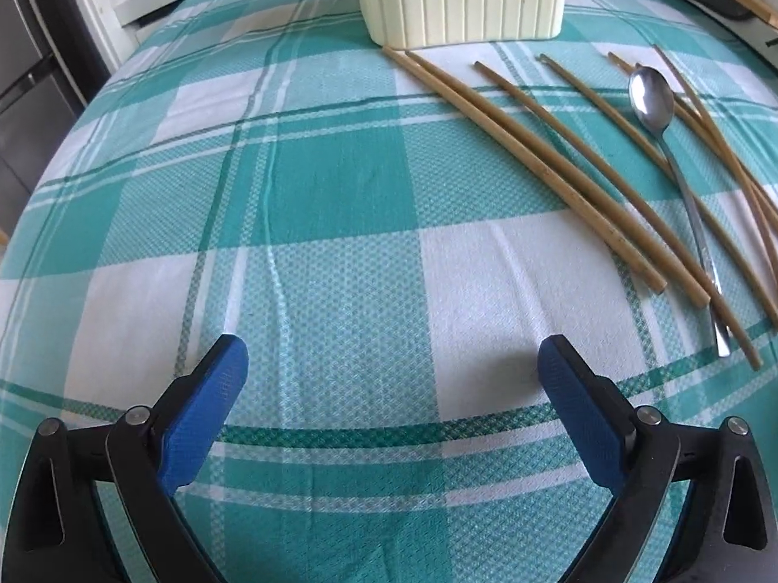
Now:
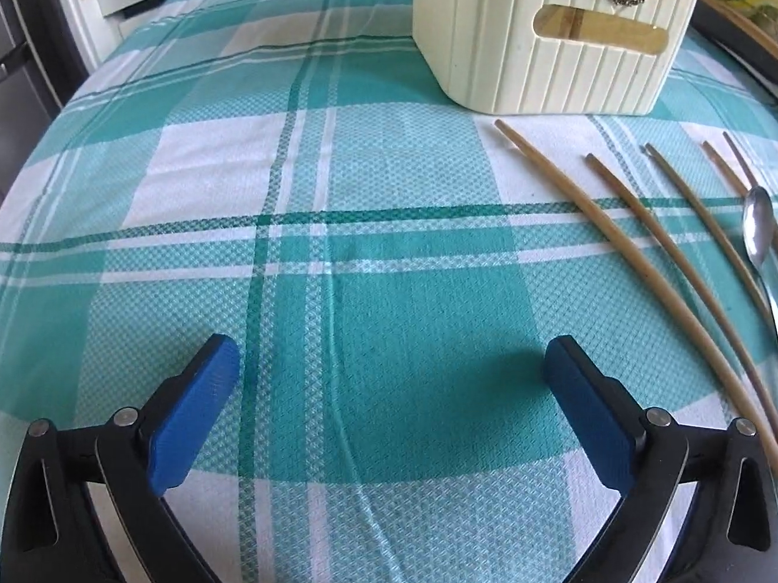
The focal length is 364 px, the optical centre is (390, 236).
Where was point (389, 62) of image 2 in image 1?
[340, 28]
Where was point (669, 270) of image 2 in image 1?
[537, 125]
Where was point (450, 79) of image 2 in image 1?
[374, 30]
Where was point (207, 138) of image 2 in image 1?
[210, 89]
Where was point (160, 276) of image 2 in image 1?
[173, 162]
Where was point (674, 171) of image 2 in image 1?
[566, 71]
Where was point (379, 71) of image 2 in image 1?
[331, 35]
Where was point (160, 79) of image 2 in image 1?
[176, 62]
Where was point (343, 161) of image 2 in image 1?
[295, 87]
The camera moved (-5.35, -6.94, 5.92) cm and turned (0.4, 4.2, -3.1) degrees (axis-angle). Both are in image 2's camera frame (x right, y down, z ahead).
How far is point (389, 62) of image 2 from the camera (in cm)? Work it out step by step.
Match in image 1: (340, 28)
Lens distortion: too large to triangulate
Depth by eye ≈ 21.7 cm
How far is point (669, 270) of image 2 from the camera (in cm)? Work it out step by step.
Match in image 1: (537, 125)
Lens distortion: too large to triangulate
Depth by eye ≈ 12.5 cm
